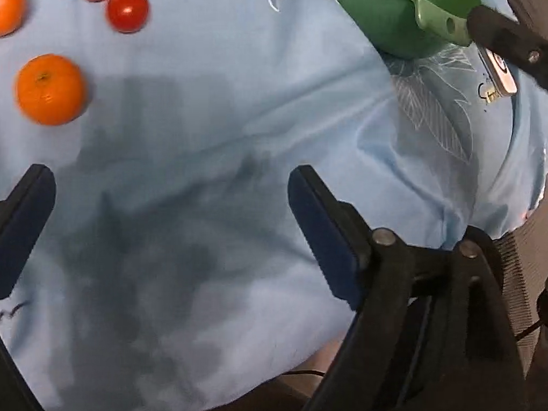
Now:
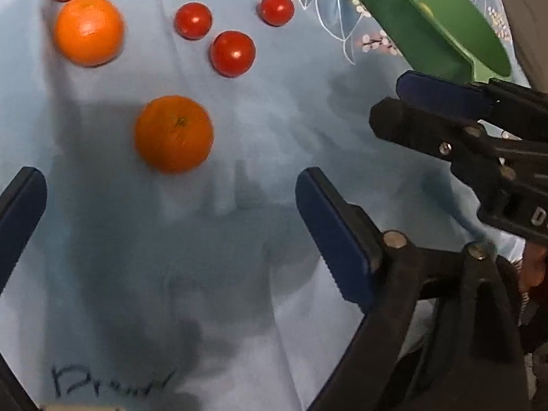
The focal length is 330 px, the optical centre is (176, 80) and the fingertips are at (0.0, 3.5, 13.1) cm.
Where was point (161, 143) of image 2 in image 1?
[30, 98]
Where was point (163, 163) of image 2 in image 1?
[35, 116]
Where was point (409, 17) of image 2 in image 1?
out of view
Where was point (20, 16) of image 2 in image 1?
out of view
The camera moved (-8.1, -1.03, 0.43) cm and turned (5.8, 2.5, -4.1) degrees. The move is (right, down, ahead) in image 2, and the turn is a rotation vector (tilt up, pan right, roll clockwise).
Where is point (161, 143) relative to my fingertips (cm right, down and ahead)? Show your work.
Same point in image 1: (30, 98)
Lens distortion: too large to triangulate
Depth ≈ 15.7 cm
Right of the camera = (x - centre x) · depth / focal length = (161 - 176) · 15.7 / 330 = -0.7 cm
Down from the camera = (y - centre y) · depth / focal length = (143 - 80) · 15.7 / 330 = 3.0 cm
From the fingertips = (right, down, depth) - fingertips = (-0.7, 3.0, 15.7) - (0.0, 3.5, 13.1) = (-0.7, -0.5, 2.6) cm
Would closing now pinch that exact spot? no
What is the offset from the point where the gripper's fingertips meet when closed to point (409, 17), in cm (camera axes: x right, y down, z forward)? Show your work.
Same point in image 1: out of view, so can't triangulate
Depth ≈ 22.7 cm
Right of the camera ≈ 19.9 cm
Down from the camera ≈ -5.3 cm
From the fingertips = (right, down, depth) - fingertips = (19.9, -5.3, 22.7) - (0.0, 3.5, 13.1) = (19.9, -8.8, 9.6) cm
Would closing now pinch that exact spot? no
